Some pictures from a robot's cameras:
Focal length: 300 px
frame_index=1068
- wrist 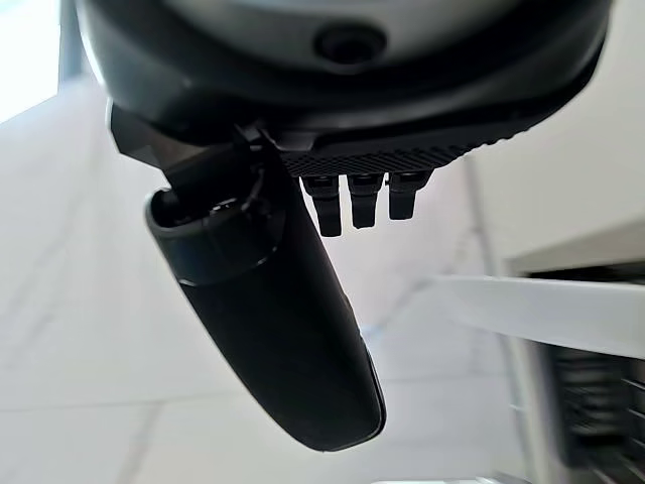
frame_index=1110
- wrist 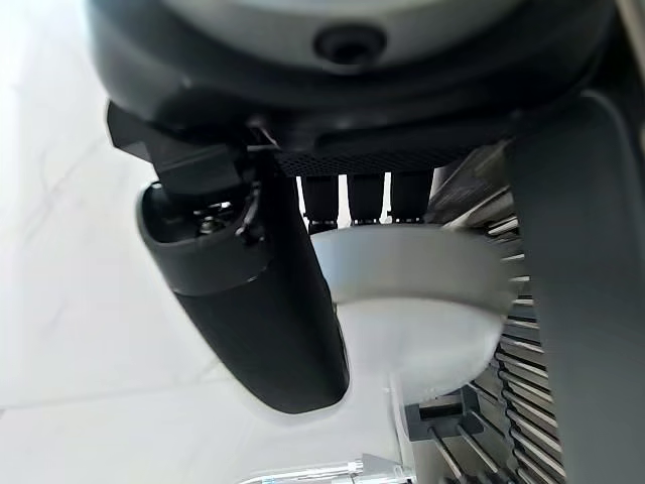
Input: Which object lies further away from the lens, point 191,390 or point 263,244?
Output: point 191,390
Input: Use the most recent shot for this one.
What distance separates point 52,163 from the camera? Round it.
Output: 51 cm
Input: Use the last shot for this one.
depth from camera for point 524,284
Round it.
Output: 14 cm
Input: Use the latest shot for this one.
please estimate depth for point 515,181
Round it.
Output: 8 cm
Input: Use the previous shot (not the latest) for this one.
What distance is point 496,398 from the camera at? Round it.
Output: 46 cm
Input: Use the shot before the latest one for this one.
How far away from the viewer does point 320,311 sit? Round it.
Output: 7 cm
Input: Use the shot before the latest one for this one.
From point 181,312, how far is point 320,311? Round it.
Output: 60 cm
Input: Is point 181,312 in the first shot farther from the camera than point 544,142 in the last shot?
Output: yes
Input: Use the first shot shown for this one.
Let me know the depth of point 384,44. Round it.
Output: 4 cm
